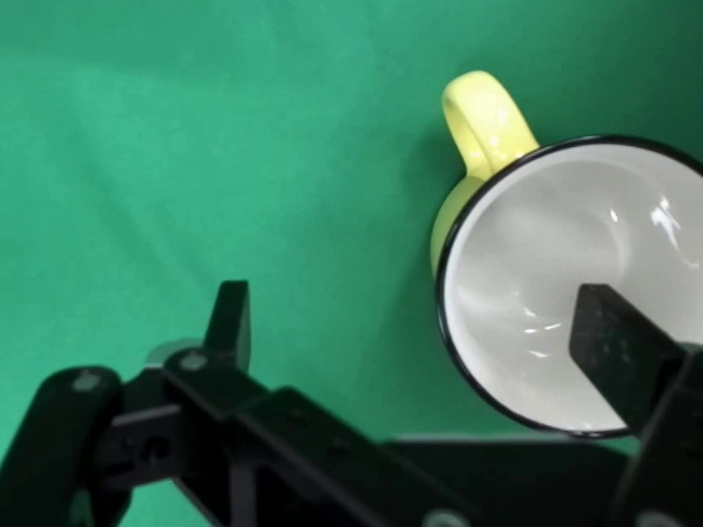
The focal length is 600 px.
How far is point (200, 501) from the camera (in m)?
0.110
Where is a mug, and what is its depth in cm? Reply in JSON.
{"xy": [589, 209], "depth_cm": 24.7}
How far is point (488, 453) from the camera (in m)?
0.093
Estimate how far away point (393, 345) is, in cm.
28.6
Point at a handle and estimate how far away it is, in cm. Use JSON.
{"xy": [490, 131], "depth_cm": 19.8}
